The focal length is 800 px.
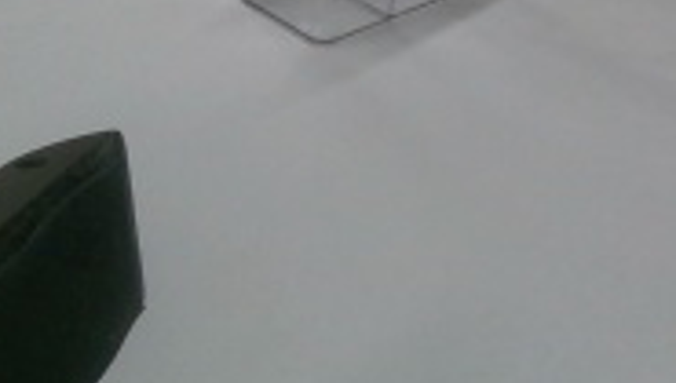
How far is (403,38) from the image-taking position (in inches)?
13.75

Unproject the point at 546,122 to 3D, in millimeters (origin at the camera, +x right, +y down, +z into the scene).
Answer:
(83, -27, 307)

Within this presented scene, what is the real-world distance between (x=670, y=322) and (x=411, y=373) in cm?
8.2

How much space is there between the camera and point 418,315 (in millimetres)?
230

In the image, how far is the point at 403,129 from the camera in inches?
11.73

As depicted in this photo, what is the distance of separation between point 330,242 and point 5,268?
0.594 ft

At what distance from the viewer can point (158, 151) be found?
0.278 metres

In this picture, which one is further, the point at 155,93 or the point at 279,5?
the point at 279,5

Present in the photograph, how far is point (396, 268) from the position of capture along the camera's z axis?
24.3 cm

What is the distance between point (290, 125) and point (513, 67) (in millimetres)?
108

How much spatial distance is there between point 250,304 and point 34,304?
0.154 meters

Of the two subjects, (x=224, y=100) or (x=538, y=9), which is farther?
(x=538, y=9)

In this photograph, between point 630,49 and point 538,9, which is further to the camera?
point 538,9

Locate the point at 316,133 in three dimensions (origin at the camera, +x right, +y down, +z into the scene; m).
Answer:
(-0.007, -0.022, 0.291)

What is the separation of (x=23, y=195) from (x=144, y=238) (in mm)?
172

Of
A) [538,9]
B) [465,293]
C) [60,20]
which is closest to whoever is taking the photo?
[465,293]

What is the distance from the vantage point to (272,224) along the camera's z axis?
254 mm

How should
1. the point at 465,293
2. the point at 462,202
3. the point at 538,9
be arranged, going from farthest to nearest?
1. the point at 538,9
2. the point at 462,202
3. the point at 465,293

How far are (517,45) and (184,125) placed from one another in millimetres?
157

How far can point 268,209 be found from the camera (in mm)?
259

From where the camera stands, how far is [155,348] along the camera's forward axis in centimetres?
21.6

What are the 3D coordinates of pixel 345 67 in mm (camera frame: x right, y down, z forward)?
(4, -52, 328)

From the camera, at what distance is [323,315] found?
0.745 feet
